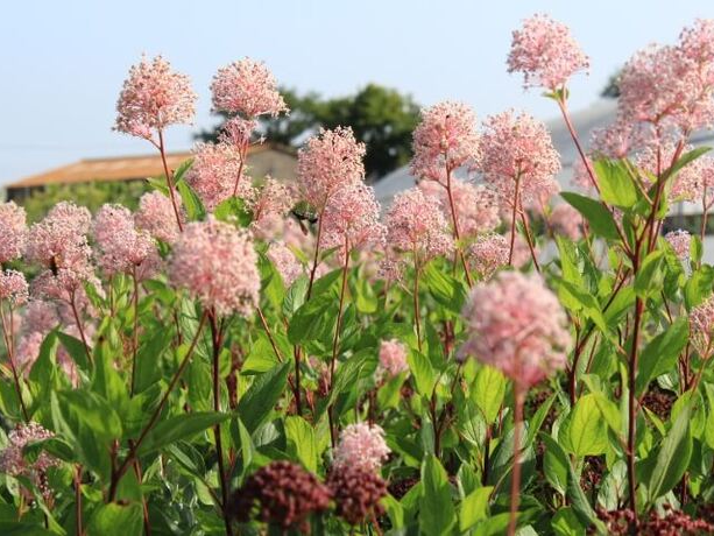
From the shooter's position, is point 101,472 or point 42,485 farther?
point 42,485

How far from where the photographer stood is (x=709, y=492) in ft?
9.49

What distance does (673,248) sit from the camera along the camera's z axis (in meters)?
4.00

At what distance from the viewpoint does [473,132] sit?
11.4ft

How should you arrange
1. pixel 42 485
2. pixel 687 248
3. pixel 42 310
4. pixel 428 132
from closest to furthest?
pixel 42 485
pixel 428 132
pixel 687 248
pixel 42 310

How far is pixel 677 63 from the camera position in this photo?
2528mm

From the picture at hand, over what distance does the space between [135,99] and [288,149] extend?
64.0 metres

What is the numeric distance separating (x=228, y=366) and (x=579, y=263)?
4.39 ft

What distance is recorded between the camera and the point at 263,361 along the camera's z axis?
3.31m

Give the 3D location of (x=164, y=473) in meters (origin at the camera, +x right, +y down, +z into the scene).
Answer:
(-0.65, 0.69, 3.46)

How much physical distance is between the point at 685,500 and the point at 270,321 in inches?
71.1

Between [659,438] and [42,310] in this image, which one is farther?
[42,310]

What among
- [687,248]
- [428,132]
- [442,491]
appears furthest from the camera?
[687,248]

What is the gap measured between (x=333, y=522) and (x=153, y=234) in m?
2.15

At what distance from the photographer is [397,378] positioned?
4027mm

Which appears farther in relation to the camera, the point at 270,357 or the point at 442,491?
the point at 270,357

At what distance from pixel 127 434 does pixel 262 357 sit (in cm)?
111

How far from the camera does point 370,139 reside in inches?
2880

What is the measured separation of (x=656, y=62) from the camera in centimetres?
255

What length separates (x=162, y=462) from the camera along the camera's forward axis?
11.8 ft

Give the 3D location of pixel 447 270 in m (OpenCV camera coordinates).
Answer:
(0.46, 0.01, 5.27)

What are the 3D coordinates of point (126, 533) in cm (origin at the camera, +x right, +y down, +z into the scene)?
(-50, 57, 221)

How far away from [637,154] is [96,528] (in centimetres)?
200
